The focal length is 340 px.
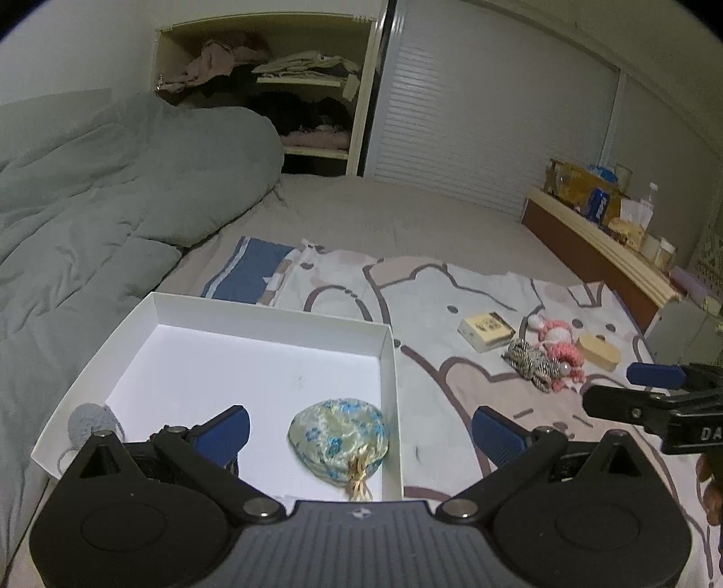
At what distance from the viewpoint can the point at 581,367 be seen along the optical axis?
0.440 meters

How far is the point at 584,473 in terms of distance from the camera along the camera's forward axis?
6.5 cm

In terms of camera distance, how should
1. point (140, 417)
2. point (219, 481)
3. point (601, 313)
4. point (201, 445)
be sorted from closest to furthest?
point (219, 481)
point (201, 445)
point (140, 417)
point (601, 313)

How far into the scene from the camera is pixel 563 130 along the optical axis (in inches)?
36.54

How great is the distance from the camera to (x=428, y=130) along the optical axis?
1.003 metres

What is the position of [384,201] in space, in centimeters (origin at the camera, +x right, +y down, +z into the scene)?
(6.7, -38.7, 95.5)

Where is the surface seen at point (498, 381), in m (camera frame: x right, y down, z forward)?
(0.180, 0.065, 0.417)

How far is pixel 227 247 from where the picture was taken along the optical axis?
606 mm

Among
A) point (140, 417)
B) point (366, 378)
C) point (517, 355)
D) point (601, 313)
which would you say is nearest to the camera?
point (140, 417)

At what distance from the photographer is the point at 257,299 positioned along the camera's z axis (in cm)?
47.4

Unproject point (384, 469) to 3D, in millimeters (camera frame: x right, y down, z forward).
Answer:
(20, 121, 279)

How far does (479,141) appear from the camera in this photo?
100.6 centimetres

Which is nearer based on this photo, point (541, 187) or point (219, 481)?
point (219, 481)

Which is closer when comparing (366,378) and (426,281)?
(366,378)

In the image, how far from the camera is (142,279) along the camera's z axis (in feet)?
1.367

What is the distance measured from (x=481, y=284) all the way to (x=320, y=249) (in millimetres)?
312

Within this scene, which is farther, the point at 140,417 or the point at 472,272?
the point at 472,272

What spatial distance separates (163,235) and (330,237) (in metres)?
0.350

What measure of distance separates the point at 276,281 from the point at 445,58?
99.8 centimetres

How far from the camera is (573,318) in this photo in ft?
1.812

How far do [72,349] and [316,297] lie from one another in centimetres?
35.2

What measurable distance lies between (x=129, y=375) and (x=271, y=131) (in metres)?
0.881

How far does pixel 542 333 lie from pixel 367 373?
11.90 inches
